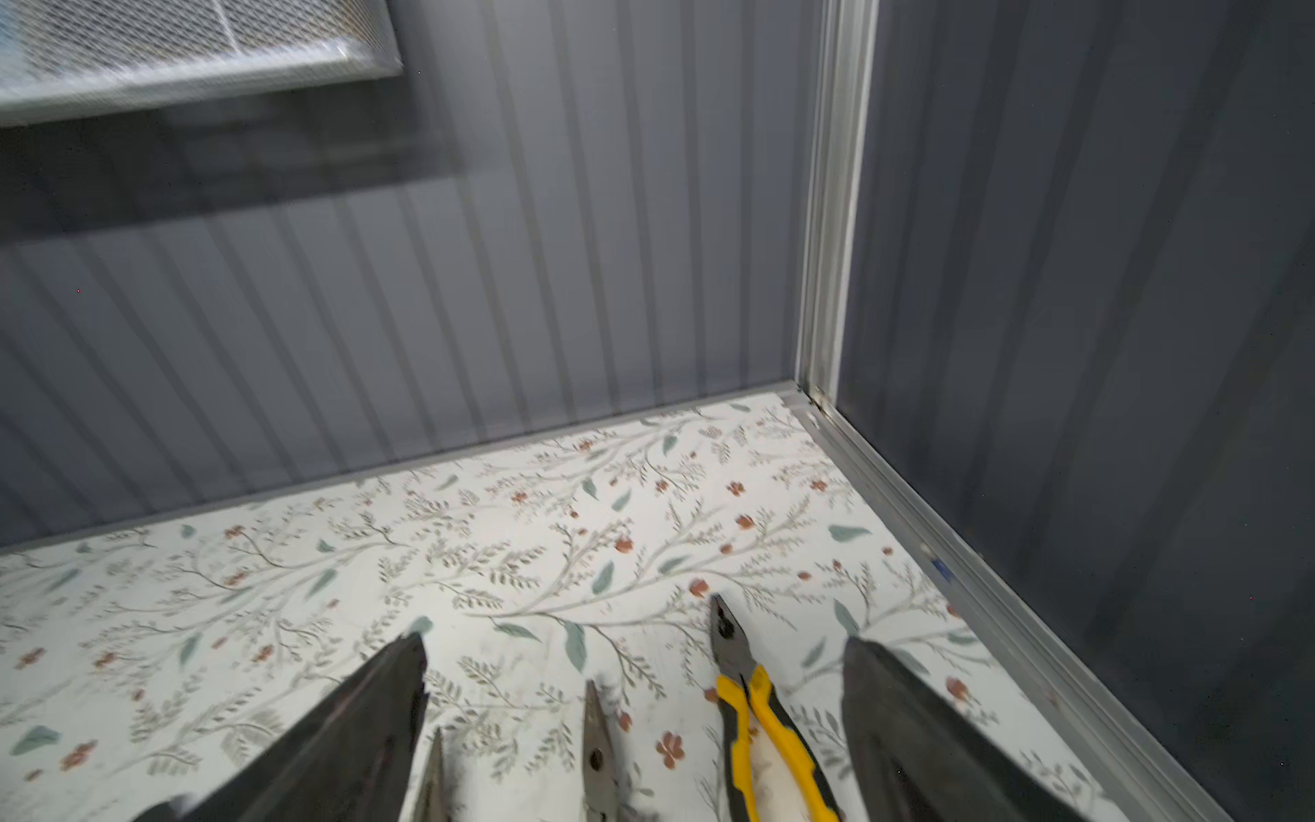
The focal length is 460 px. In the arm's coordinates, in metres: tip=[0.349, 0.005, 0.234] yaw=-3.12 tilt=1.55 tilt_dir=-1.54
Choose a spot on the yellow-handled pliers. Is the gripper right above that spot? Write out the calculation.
Yellow-handled pliers: at (766, 714)
Spot straight below the gripper: below the image
Offset right in the image ≈ 0.051 m
Offset up in the image ≈ 0.095 m
Image right, in the arm's axes = (cos(yaw), sin(yaw)) = (cos(-3.12), sin(-3.12)) = (-1.000, -0.022)
Image up, in the arm's axes = (-sin(yaw), cos(yaw)) = (0.022, -1.000)
Move = offset right * image right + offset up * image up = 0.051 * (-1.000, -0.022) + 0.095 * (0.022, -1.000) = (-0.049, -0.096) m
Target = tip + move = (0.349, 0.005) + (-0.049, -0.096) = (0.300, -0.091) m
Distance to move = sqrt((-0.049)^2 + (-0.096)^2) = 0.108 m
Lined up (within 0.02 m)? 0.108 >= 0.02, so no
